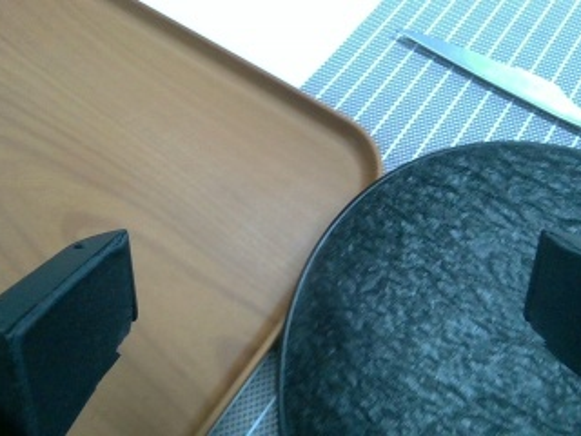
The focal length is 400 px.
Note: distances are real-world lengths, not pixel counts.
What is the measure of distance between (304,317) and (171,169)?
10.4 centimetres

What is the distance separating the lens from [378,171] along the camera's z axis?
19.0 centimetres

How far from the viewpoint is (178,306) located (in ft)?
0.576

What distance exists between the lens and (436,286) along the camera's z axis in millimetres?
165

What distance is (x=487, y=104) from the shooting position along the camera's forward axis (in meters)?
0.220

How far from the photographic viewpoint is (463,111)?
8.57 inches

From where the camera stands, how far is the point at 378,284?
16.3 cm

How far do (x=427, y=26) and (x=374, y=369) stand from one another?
0.682ft

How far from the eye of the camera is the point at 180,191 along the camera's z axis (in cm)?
19.8

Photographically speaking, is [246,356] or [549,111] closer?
[246,356]

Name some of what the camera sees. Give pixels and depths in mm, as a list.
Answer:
- mottled dark plate (469, 300): 163 mm

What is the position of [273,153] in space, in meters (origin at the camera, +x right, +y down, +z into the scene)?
(-0.009, -0.034, 0.206)

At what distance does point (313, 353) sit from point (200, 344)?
51mm

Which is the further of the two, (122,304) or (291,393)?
(291,393)

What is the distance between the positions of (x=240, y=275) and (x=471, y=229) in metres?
0.104

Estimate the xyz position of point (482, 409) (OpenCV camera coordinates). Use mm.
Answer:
(73, 73, 148)

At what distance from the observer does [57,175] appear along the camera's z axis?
0.667ft

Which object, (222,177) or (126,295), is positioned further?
(222,177)
